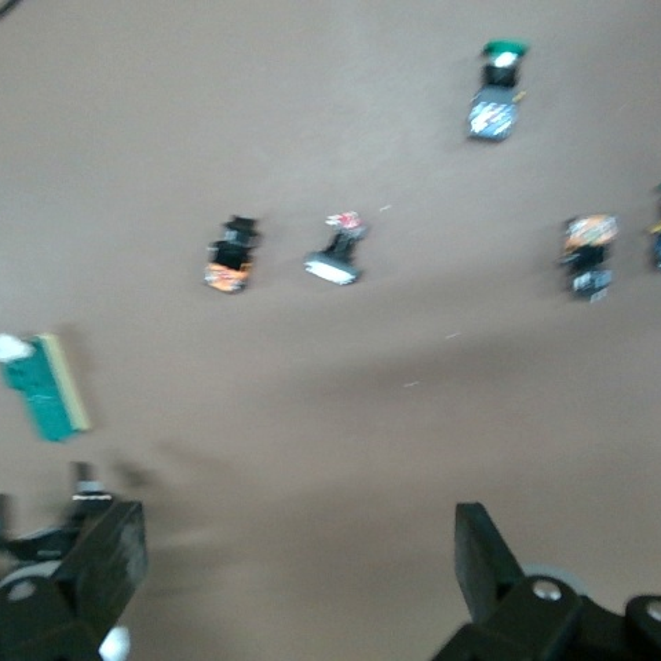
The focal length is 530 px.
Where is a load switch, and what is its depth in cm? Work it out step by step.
Position in the image: (44, 387)
Opposite edges: (21, 339), (65, 438)
Span in the image = √((65 - 21)² + (438 - 339)²) = 108 px
True span ≈ 12.2 cm
Depth = focal length · true span / span in the image = 530 · 12.2 / 108 = 59.9 cm
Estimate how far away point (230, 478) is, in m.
0.620
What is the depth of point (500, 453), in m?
0.563
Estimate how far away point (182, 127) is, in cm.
53.4
